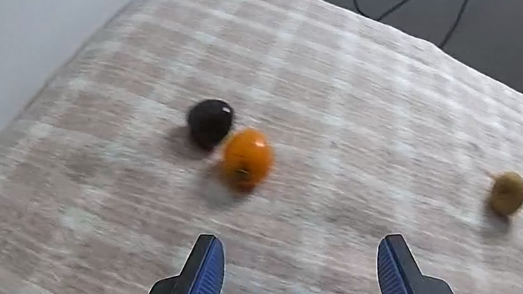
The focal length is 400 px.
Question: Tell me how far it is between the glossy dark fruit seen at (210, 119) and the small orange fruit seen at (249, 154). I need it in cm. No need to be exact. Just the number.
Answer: 3

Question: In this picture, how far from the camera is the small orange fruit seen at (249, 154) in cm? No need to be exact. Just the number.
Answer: 18

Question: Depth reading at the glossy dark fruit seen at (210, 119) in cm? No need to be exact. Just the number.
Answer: 19

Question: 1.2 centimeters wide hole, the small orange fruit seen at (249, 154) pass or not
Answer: No.

